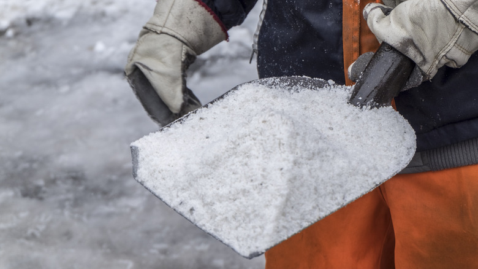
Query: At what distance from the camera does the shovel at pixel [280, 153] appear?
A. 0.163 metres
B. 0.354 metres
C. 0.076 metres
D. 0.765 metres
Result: D
